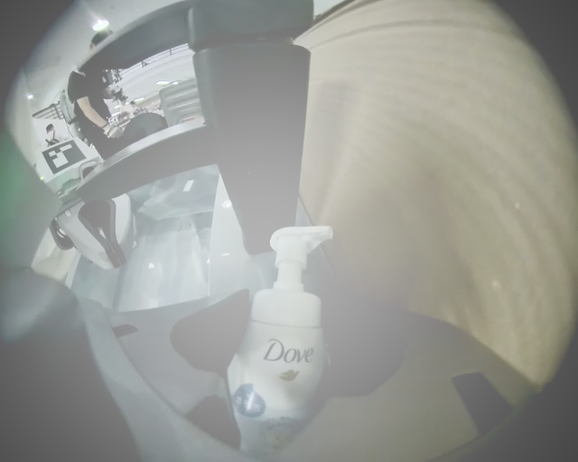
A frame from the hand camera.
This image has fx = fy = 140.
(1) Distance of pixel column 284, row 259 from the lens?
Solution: Approximately 84 mm.
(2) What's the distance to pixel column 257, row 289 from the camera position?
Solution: Maybe 116 mm.
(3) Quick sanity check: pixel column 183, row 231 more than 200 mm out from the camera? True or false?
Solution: true
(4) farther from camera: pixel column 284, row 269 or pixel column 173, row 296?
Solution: Pixel column 173, row 296 is further.
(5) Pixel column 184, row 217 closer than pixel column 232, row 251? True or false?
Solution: false
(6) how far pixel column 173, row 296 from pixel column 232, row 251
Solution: Around 213 mm.
